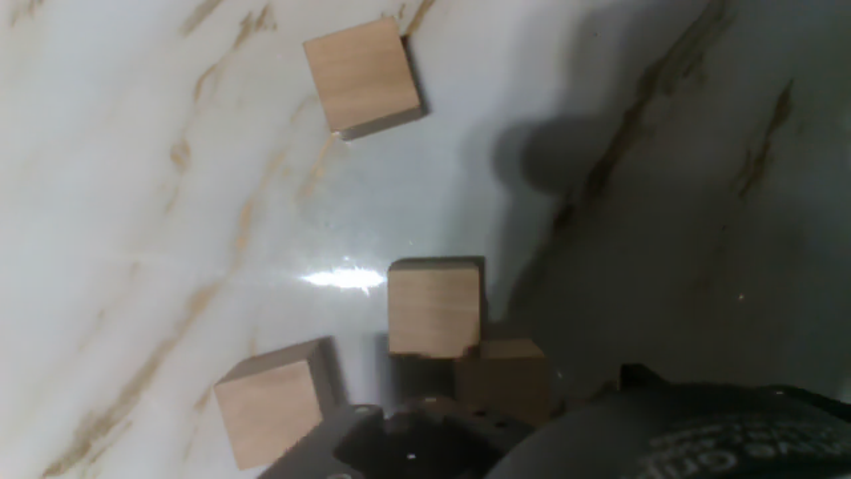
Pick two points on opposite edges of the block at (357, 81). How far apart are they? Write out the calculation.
Physical span ≈ 3.0 cm
Endpoints: (318, 94), (408, 65)
Span in the image = sqrt((408 - 318)^2 + (94 - 65)^2) = 95 px
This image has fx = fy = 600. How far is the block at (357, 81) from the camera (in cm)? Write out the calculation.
Depth = focal length * physical span / span in the image = 600 * 3.0 / 95 = 18.9 cm
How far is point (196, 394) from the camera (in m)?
0.222
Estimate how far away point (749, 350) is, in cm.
22.4
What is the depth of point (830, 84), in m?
0.220
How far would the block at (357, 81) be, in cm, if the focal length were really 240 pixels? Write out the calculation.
Depth = focal length * physical span / span in the image = 240 * 3.0 / 95 = 7.6 cm
